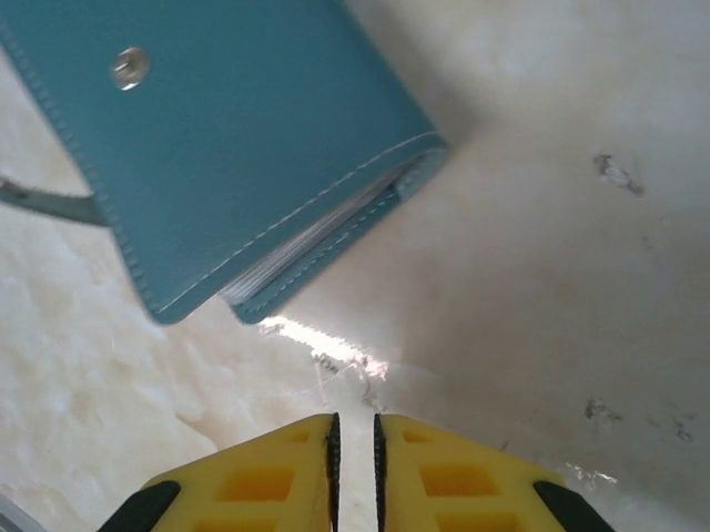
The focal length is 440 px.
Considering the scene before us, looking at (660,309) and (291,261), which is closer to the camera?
(660,309)

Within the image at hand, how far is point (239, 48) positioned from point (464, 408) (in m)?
0.099

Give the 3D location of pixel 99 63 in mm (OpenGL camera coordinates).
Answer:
(-57, 46, -97)

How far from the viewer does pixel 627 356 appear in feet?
0.315

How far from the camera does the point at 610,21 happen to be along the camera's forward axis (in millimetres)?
90

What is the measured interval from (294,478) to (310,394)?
63 mm

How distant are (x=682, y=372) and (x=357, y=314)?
75 mm

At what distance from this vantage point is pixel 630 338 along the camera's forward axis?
9.5cm

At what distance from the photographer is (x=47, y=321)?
0.559 ft

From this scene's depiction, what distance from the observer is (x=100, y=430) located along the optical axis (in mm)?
166

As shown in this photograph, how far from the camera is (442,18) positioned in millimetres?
103

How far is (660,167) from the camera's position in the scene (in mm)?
90

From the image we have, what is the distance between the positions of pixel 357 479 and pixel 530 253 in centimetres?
7.9

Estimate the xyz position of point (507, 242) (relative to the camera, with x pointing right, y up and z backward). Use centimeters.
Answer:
(3.6, 0.7, -10.3)

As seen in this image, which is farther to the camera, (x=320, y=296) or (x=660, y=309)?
(x=320, y=296)

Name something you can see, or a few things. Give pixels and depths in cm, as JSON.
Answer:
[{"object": "card holder", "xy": [255, 144], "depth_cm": 8.9}]

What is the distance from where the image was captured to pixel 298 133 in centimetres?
8.8

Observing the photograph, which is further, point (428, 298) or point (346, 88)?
point (428, 298)
